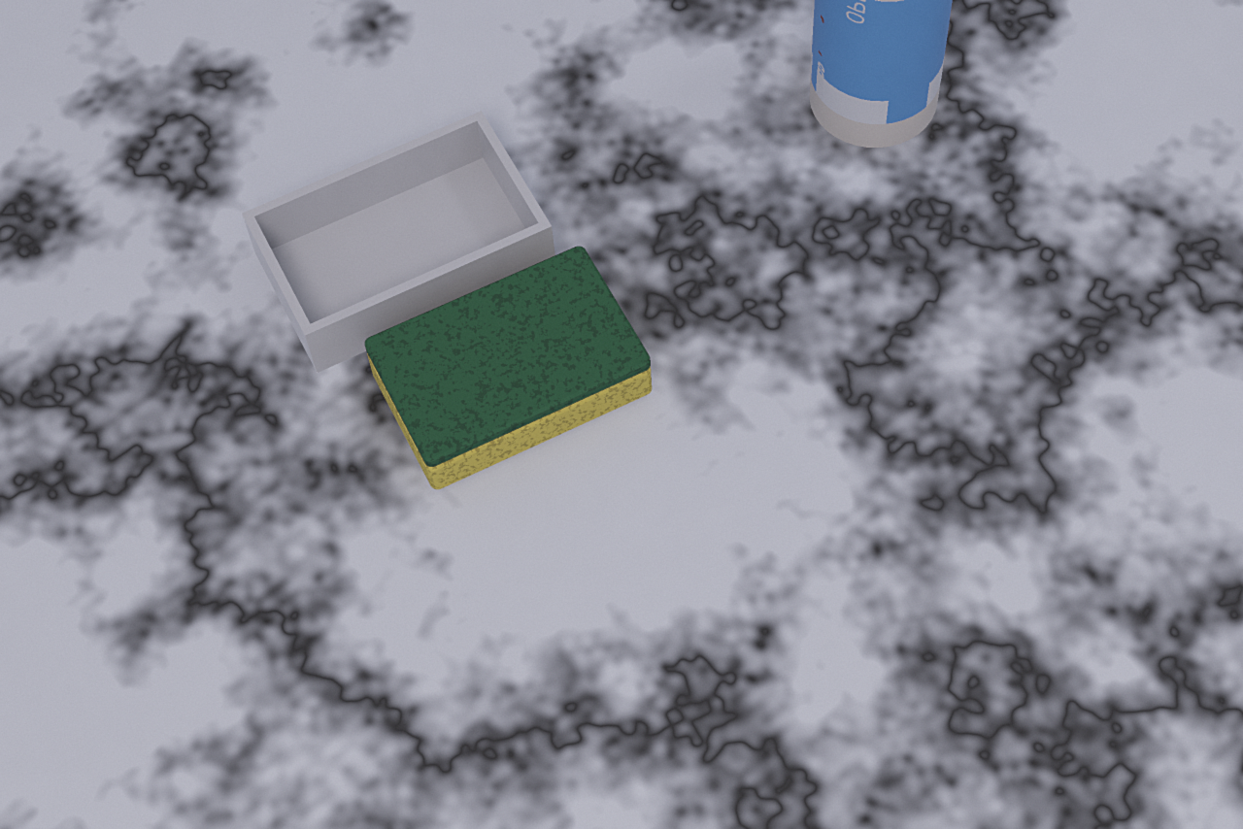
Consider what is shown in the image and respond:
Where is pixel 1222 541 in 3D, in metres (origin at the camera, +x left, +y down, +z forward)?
(-0.209, 0.044, 0.740)

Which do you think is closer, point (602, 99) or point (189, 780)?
point (189, 780)

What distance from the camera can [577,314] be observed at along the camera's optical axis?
2.522 feet

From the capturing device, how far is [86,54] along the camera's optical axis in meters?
0.869

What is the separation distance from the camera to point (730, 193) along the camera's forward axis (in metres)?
0.822

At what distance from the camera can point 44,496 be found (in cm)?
76.8

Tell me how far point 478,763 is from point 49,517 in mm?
185

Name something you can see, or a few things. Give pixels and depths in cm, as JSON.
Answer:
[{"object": "tray", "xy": [397, 237], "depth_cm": 81.4}]

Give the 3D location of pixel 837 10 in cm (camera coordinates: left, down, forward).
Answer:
(-7.8, -14.7, 77.1)

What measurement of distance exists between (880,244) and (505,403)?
0.531ft

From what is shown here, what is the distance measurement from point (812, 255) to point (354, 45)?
8.31 inches

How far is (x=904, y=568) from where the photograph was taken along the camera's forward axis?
740 millimetres

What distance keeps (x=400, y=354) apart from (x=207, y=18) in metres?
0.203

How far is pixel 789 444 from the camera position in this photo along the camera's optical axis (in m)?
0.766

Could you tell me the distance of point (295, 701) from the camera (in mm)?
725

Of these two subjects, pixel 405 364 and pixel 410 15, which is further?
pixel 410 15

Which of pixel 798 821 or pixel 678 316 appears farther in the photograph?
pixel 678 316

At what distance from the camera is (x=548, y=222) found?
786 mm
